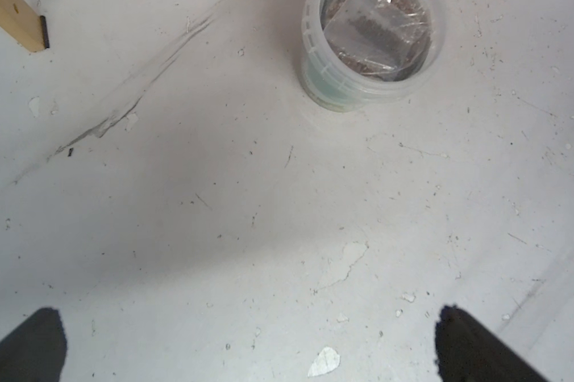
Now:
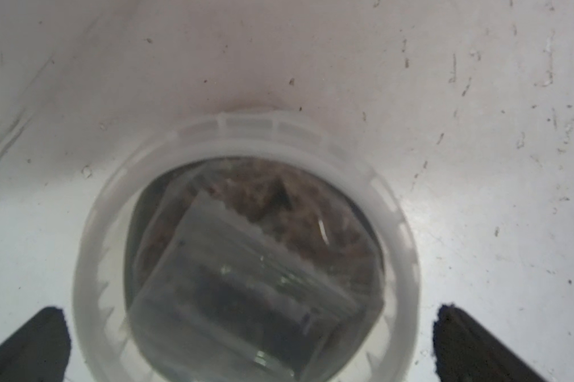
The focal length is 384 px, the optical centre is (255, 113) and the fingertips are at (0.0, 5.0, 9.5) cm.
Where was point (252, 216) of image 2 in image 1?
out of view
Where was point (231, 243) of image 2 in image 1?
out of view
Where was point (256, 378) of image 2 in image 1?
[380, 59]
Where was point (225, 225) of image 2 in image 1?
out of view
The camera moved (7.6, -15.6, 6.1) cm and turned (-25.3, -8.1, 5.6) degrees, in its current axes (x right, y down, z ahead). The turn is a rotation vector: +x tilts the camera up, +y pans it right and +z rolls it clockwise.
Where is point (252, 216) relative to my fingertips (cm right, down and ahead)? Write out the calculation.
Match in image 1: out of view, so can't triangulate
Depth ≈ 7.7 cm
Right of the camera ≈ -0.1 cm
Down from the camera ≈ 1.9 cm
Offset = (right, down, depth) - fingertips = (-0.1, 1.9, 7.7) - (0.0, 5.0, 9.5) = (-0.1, -3.1, -1.8) cm
Is that point where the fingertips would close? no
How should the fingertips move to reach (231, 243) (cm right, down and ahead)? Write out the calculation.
Match in image 1: out of view, so can't triangulate
Depth ≈ 7.8 cm
Right of the camera = (x - centre x) × depth / focal length = (231 - 255) × 7.8 / 384 = -0.5 cm
Down from the camera = (y - centre y) × depth / focal length = (243 - 113) × 7.8 / 384 = 2.6 cm
Offset = (right, down, depth) - fingertips = (-0.5, 2.6, 7.8) - (0.0, 5.0, 9.5) = (-0.5, -2.4, -1.7) cm
Is that point where the fingertips would close? no
